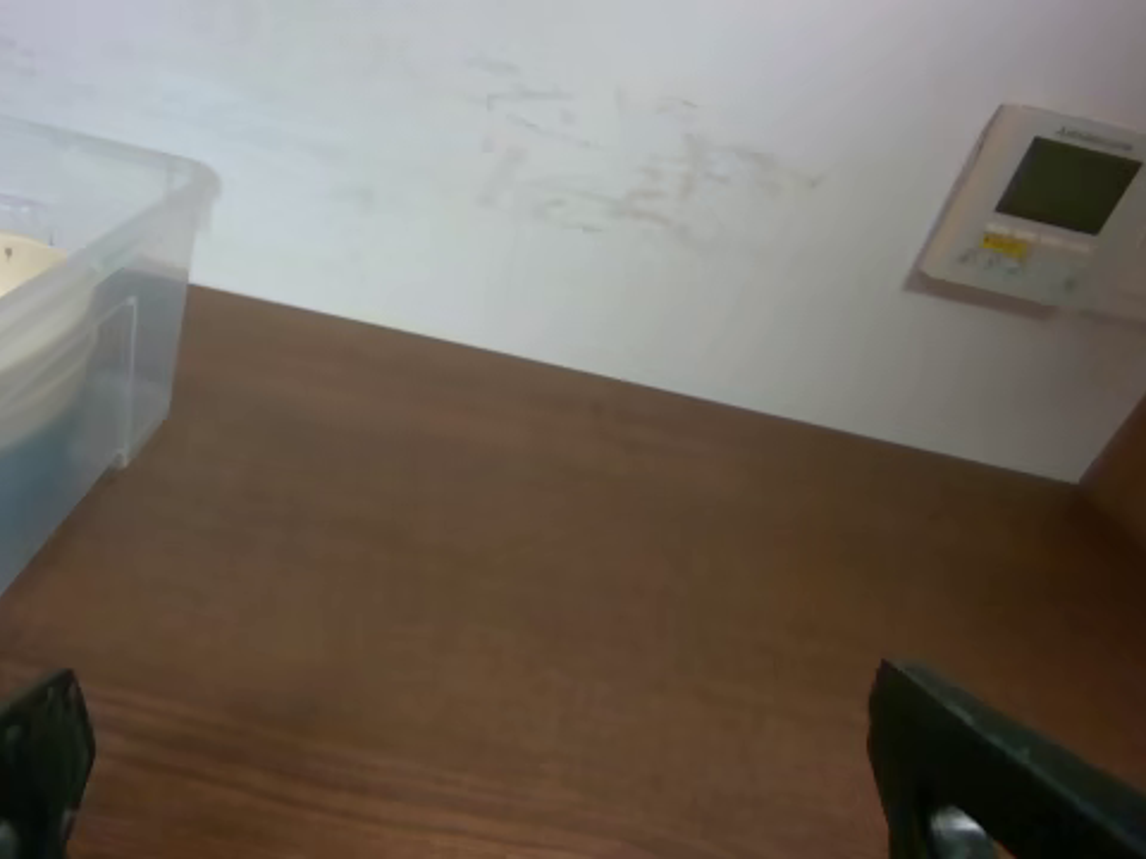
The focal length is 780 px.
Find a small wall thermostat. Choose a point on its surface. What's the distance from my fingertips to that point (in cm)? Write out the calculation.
Where the fingertips would meet: pixel (459, 711), depth: about 9.5 cm
Small wall thermostat: pixel (1054, 204), depth: about 55.7 cm
Ahead = object depth - fingertip depth = 55.7 - 9.5 = 46.2 cm
Right of the fingertips: about 43.1 cm
Down from the fingertips: about -19.7 cm
Total distance = sqrt(ahead^2 + right^2 + down^2) = sqrt(46.2^2 + 43.1^2 + (-19.7)^2) = 66.2 cm
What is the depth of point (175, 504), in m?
0.378
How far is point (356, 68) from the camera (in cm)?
54.0
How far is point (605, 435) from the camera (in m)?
0.548
